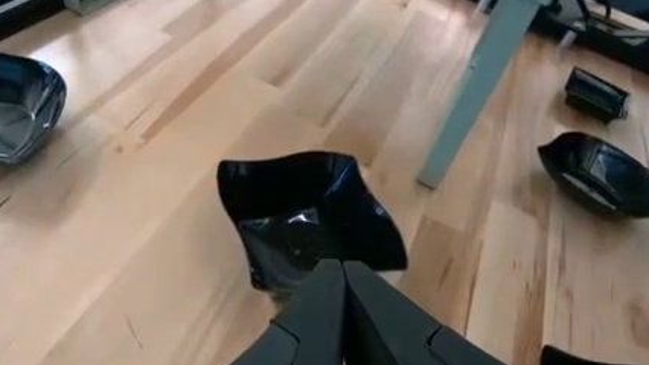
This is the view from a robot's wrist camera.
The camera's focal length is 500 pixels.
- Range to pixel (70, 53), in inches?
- Approximately 14.1 in.
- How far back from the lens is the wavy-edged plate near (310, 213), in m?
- Approximately 0.305 m.
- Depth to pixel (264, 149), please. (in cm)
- Approximately 34.0 cm.
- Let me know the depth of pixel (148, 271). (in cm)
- Approximately 25.2 cm.
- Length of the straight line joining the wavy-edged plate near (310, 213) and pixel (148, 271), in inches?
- Approximately 4.0 in.
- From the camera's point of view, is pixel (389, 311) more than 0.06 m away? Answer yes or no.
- Yes.
